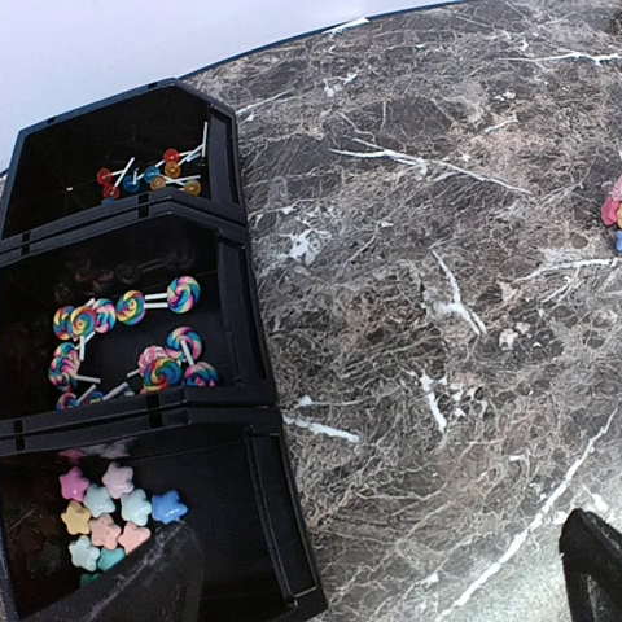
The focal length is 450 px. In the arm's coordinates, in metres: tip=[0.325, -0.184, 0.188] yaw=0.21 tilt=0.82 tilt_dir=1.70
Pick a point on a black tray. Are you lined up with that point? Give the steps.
Black tray: pixel (223, 456)
Spot straight below the gripper: (359, 512)
Gap right in the image ≈ -0.085 m
Gap up in the image ≈ 0.032 m
Image right, in the arm's axes = (cos(yaw), sin(yaw)) = (cos(0.21), sin(0.21)) = (0.978, 0.208)
Image up, in the arm's axes = (-sin(yaw), cos(yaw)) = (-0.208, 0.978)
Move = gap right · image right + gap up · image up = -0.085 · (0.978, 0.208) + 0.032 · (-0.208, 0.978) = (-0.090, 0.014) m
Target = tip + move = (0.325, -0.184) + (-0.090, 0.014) = (0.235, -0.170) m
Length of the move = √((-0.090)² + 0.014²) = 0.091 m
Lined up (within 0.02 m)? 0.091 ≥ 0.02, so no
